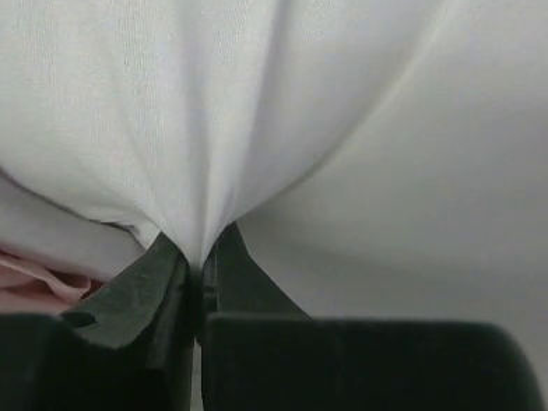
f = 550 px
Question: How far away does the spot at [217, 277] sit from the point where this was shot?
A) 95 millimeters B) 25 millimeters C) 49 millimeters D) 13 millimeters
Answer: A

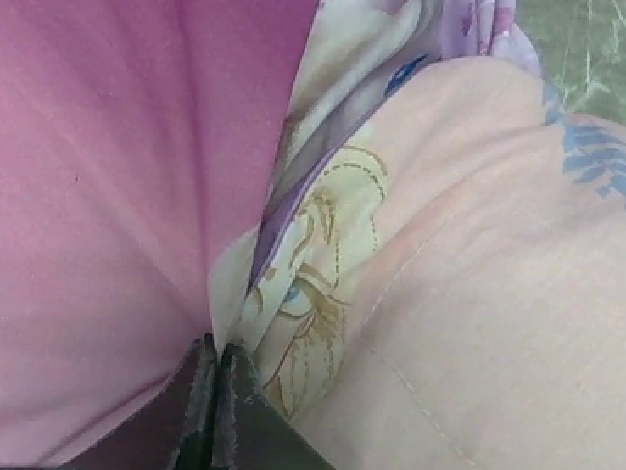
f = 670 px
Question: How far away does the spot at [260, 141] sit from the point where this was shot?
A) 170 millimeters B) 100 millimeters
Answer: A

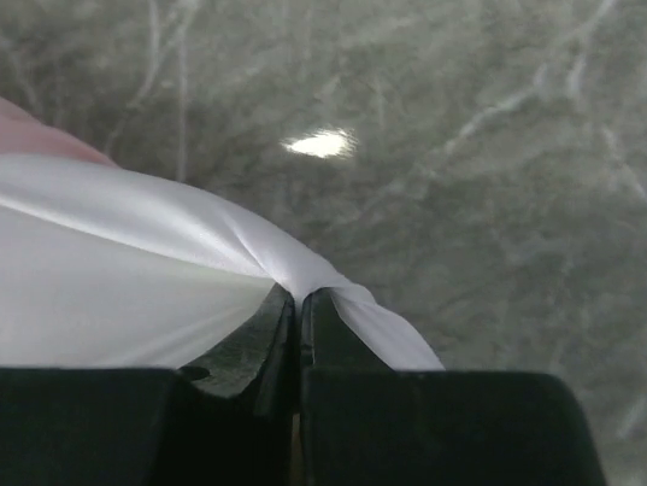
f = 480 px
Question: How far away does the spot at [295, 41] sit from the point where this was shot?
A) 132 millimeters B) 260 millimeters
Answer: B

